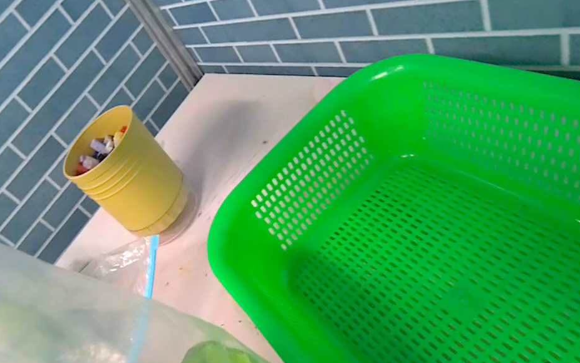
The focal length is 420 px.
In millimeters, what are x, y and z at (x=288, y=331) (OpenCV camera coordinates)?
(-3, 102, 307)

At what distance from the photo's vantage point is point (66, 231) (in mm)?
740

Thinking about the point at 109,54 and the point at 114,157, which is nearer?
the point at 114,157

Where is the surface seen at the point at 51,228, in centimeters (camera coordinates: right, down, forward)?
(-44.7, 8.1, 71.8)

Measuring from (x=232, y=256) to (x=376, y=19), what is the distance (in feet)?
1.073

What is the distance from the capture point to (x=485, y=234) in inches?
15.90

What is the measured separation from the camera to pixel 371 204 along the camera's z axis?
46.8cm

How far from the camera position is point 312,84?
0.658 m

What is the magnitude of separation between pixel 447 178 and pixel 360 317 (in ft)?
0.512

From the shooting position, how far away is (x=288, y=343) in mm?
295

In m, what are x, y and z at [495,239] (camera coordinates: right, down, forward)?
(0.167, 0.048, 0.398)

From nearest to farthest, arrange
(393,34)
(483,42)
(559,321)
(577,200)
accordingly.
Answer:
(559,321), (577,200), (483,42), (393,34)

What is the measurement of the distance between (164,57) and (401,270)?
0.634 metres

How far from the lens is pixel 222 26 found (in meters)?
0.721

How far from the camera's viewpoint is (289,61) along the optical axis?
696 millimetres

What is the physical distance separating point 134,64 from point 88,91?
108 mm

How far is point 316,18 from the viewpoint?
59.9cm

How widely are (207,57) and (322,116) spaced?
1.470 ft

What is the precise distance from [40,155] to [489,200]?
670mm

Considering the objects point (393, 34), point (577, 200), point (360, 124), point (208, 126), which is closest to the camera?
point (577, 200)

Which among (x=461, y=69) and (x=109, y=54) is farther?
(x=109, y=54)

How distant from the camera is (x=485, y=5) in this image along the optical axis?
0.477m

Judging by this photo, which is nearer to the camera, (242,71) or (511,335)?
(511,335)
